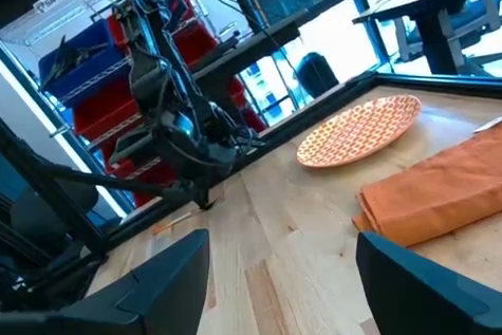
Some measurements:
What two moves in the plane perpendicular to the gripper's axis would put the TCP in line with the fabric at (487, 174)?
right by 21.6 centimeters / down by 4.8 centimeters
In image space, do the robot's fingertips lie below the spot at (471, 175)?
yes
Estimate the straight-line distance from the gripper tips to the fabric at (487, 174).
30.9 centimeters
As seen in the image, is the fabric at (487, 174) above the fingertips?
yes
